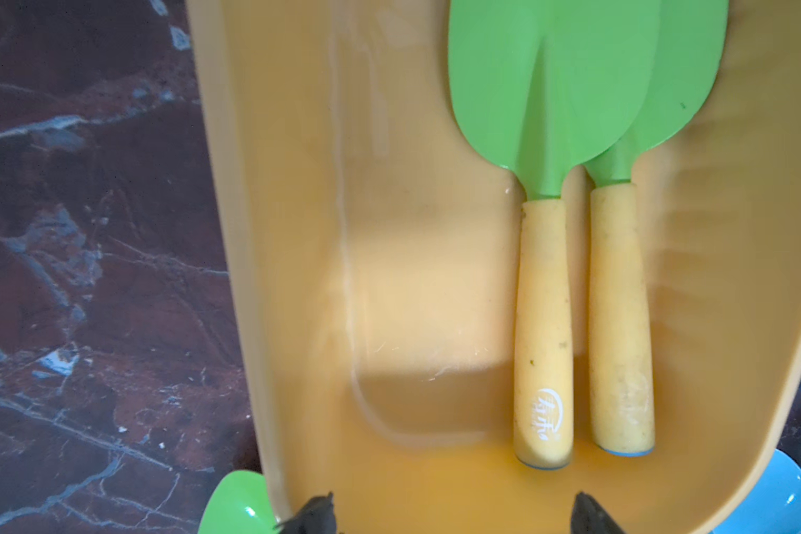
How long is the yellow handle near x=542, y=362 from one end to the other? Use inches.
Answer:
3.9 inches
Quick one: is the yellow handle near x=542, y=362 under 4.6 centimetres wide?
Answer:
Yes
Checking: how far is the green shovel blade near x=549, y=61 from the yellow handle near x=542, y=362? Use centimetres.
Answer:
9.9 centimetres
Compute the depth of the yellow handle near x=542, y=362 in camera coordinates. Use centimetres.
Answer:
13.6 centimetres
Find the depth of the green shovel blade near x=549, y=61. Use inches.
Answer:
4.8 inches
